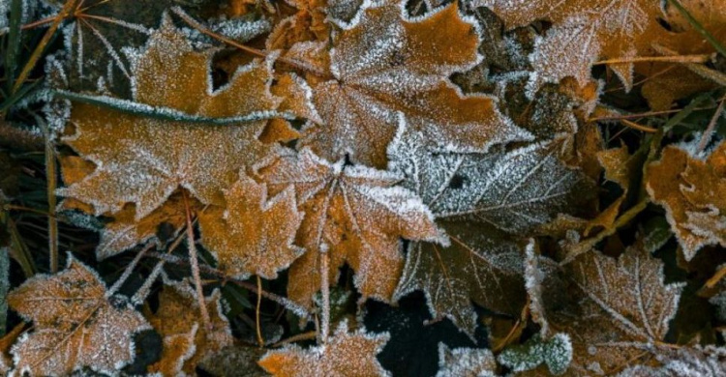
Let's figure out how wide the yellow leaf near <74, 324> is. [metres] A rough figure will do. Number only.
0.06
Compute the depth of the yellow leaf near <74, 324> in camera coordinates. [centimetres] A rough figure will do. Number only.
48
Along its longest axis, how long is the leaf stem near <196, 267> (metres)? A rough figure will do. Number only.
0.06
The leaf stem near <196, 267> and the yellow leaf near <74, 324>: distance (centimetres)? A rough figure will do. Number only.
6
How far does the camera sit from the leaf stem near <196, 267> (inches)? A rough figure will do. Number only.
19
